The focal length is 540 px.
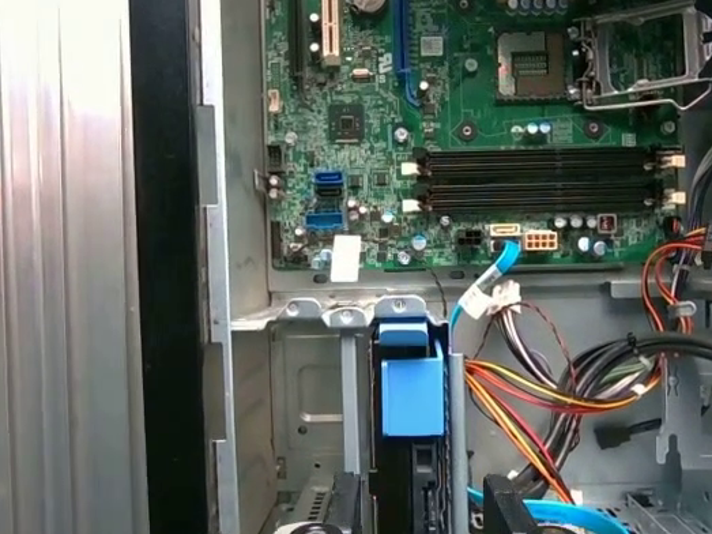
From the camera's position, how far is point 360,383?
0.622ft

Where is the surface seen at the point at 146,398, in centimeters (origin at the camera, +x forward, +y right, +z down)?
(17.0, -6.5, 4.1)

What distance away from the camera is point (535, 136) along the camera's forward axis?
0.31 meters

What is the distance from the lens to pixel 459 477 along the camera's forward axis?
18.7 cm

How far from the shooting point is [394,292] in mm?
322

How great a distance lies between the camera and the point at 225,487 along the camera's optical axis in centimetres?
17.5

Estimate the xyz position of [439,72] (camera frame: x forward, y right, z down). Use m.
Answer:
(0.320, 0.049, -0.114)

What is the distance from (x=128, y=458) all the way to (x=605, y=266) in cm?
32.8

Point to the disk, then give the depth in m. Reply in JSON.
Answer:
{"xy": [410, 397], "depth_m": 0.181}

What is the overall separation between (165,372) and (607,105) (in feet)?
0.90

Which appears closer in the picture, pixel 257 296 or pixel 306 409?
pixel 257 296

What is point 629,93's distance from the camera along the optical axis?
302 millimetres

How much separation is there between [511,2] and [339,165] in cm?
13.6

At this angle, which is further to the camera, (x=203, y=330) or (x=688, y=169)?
(x=688, y=169)

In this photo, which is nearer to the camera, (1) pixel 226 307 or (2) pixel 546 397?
(1) pixel 226 307

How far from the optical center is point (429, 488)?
0.18m

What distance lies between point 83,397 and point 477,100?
31.3cm

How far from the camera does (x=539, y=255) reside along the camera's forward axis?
0.32 metres
